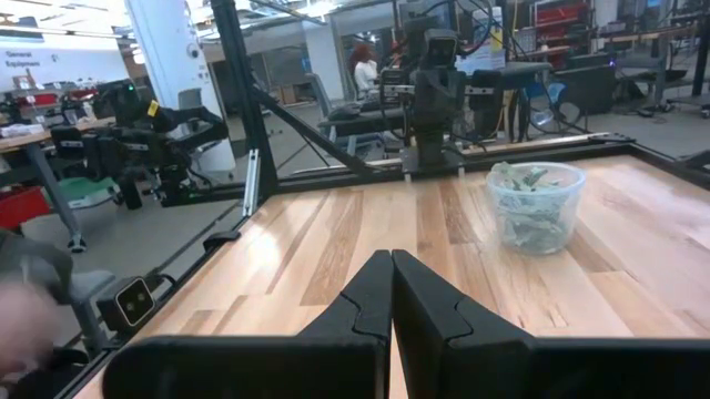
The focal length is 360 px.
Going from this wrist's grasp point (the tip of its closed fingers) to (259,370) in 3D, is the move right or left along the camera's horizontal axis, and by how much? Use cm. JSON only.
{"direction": "left", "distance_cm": 2.0}

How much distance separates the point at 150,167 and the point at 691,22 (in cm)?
507.7

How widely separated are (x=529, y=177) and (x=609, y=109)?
4524mm

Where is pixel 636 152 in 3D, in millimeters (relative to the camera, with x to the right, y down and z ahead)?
(517, -91, 657)

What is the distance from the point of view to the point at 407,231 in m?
0.536

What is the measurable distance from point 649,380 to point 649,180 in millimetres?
678

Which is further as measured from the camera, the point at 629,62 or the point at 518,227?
the point at 629,62

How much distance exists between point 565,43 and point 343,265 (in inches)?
184.29

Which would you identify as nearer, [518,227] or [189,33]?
[518,227]

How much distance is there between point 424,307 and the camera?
2.75 inches

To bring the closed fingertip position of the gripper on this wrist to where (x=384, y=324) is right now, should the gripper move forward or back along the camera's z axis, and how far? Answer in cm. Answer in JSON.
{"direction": "back", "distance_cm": 4.6}

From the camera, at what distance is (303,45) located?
4.267 meters

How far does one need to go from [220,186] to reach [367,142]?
1.939 feet

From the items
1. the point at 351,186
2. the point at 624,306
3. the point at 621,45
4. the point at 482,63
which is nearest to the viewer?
the point at 624,306

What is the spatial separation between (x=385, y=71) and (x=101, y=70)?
5164mm

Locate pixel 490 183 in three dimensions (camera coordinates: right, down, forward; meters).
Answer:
(0.164, -0.022, 0.437)

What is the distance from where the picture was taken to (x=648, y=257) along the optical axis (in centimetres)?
38.3

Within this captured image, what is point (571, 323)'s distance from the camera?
1.047ft

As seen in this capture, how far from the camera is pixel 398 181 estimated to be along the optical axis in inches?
29.60

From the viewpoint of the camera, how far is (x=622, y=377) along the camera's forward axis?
3.5 centimetres

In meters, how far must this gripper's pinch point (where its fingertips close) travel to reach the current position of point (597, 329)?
0.294

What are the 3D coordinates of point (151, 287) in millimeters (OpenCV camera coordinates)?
(-259, 109, 453)

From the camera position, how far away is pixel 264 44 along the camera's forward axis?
4268 mm

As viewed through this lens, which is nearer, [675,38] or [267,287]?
[267,287]

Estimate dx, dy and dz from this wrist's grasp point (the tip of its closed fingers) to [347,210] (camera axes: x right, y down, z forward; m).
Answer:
(-0.025, -0.003, 0.546)

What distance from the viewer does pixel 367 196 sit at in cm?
69.8

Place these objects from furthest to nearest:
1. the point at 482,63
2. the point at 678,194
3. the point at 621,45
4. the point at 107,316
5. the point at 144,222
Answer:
1. the point at 621,45
2. the point at 144,222
3. the point at 482,63
4. the point at 678,194
5. the point at 107,316
